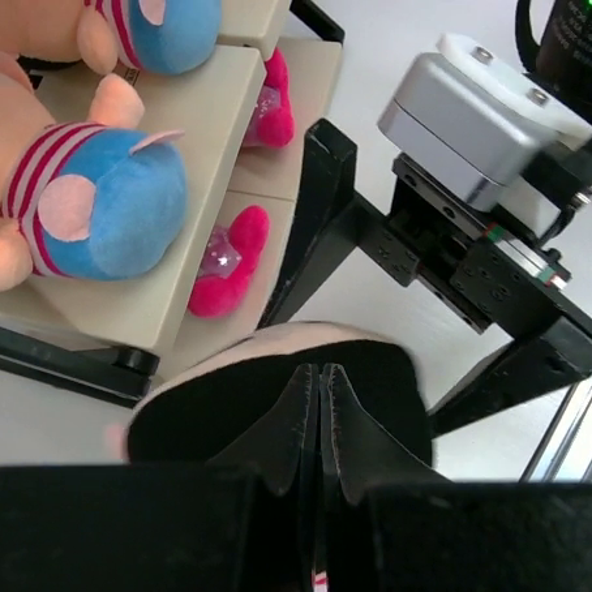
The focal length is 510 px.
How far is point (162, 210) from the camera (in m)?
0.27
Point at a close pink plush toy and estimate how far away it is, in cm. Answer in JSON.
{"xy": [236, 247], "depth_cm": 47.7}
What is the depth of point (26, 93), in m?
0.28
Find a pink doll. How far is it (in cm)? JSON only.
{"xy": [7, 194], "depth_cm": 25.1}
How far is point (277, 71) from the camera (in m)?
0.54
